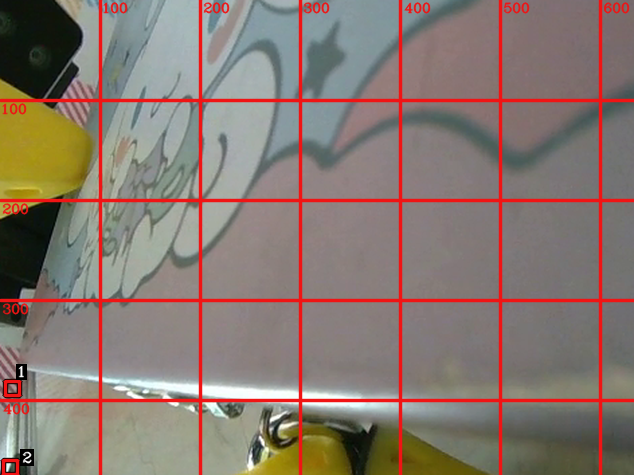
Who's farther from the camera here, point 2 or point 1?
Point 1.
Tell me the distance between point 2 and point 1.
22.5cm.
